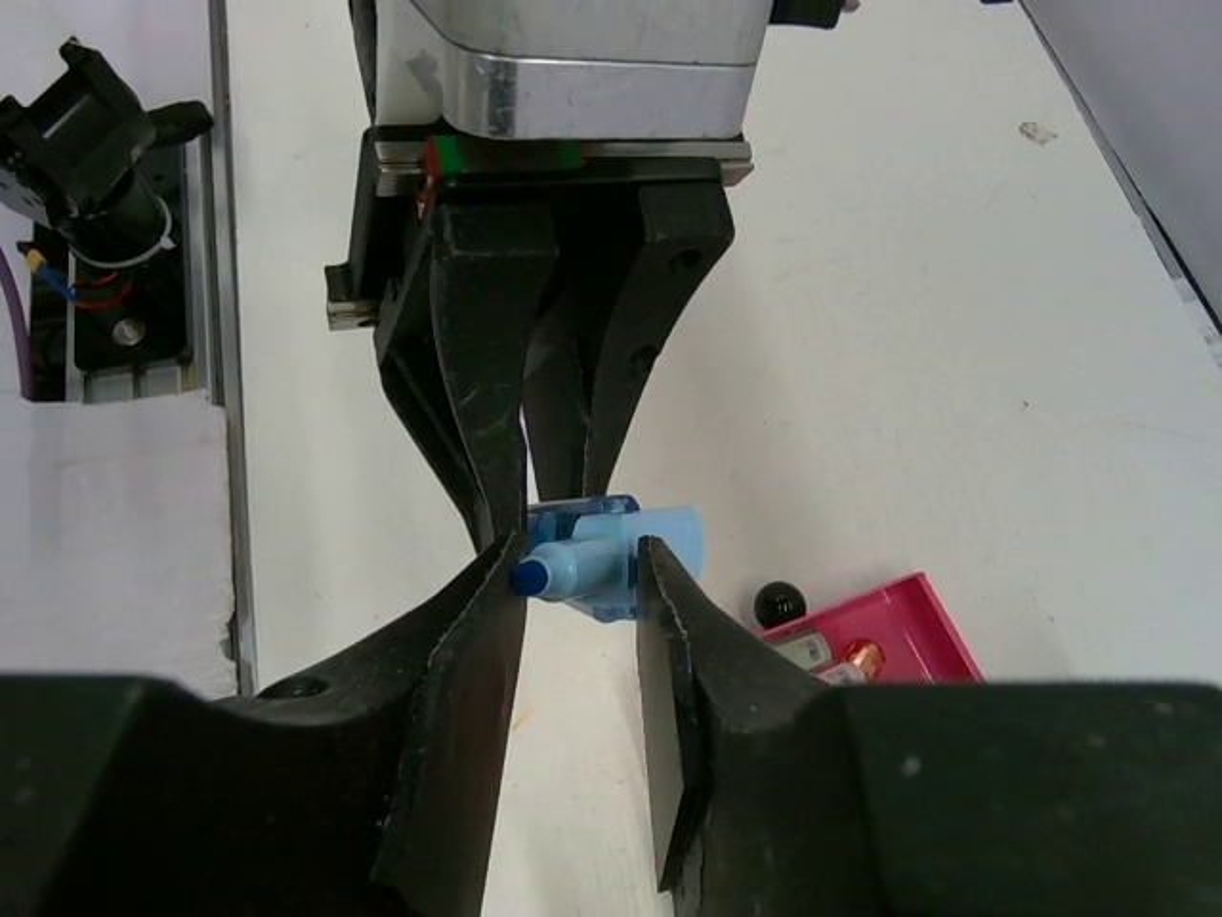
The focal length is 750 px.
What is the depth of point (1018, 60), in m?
0.658
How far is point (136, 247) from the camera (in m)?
0.479
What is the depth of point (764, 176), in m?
0.586
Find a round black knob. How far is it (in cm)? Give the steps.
Position in the image: (778, 602)
Edge pixels: (755, 610), (802, 595)
Apparent span = sqrt((802 - 755)^2 + (610 - 595)^2) = 49 px
Actual span ≈ 2.9 cm
Distance from the camera = focal length * actual span / apparent span = 750 * 2.9 / 49 = 44.4 cm
